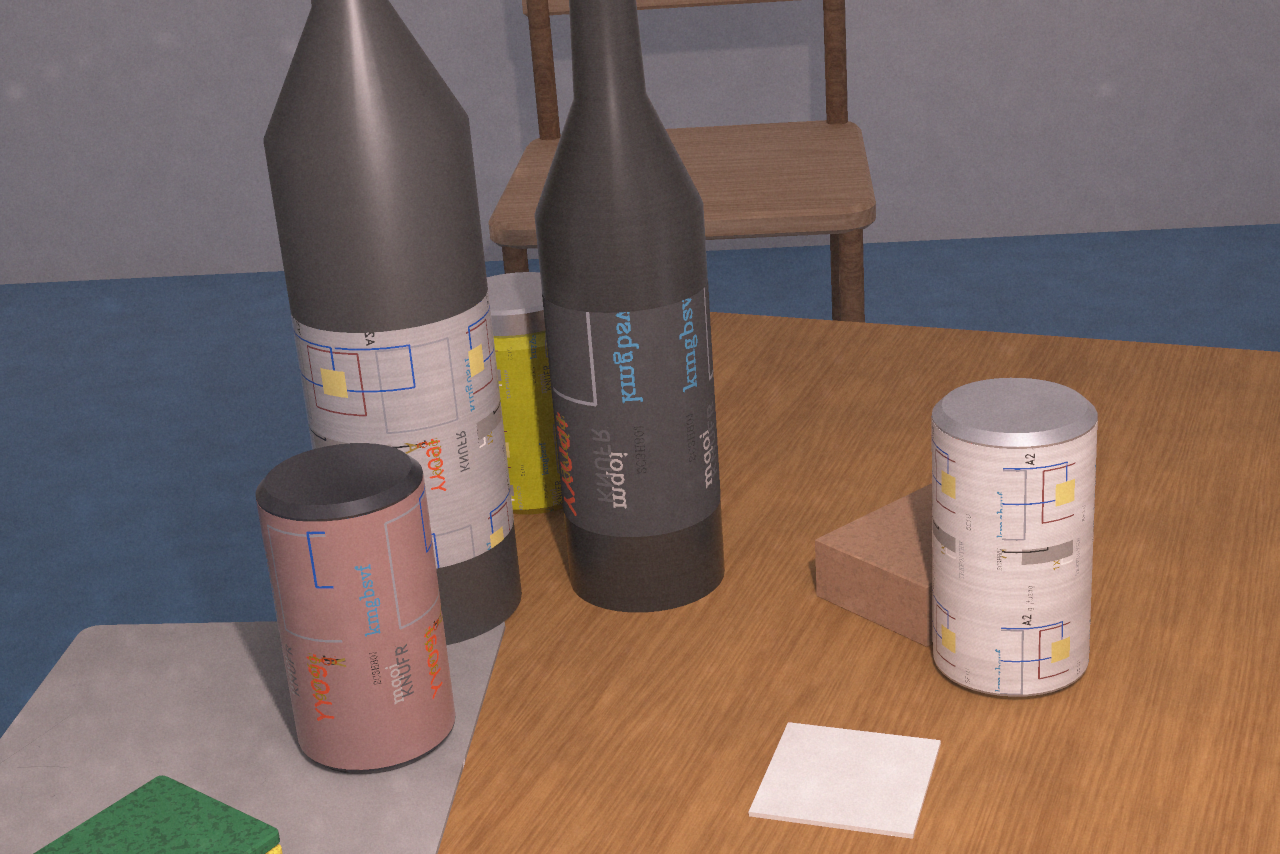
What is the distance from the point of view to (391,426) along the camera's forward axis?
752 mm

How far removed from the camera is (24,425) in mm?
2738

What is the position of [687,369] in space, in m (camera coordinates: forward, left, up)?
(0.779, -0.021, 0.026)

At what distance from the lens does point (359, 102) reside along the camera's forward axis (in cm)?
70.6

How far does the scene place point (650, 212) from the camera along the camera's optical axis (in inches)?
29.36

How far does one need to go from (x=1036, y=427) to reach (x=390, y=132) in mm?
286

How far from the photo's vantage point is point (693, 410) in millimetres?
789

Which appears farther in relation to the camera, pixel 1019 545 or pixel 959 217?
pixel 959 217

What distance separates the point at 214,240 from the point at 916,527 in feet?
9.093

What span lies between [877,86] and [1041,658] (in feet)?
8.442

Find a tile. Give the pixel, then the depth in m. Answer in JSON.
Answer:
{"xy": [847, 780], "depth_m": 0.678}

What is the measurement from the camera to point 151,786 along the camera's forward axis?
0.651 metres

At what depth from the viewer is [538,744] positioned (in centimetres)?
72.1

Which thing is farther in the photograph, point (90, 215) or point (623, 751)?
point (90, 215)

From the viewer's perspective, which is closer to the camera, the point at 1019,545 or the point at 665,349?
the point at 1019,545

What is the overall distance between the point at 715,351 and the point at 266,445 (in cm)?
159.0

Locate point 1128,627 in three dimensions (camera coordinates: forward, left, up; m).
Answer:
(0.773, -0.218, -0.089)

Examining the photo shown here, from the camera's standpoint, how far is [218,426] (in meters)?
2.676
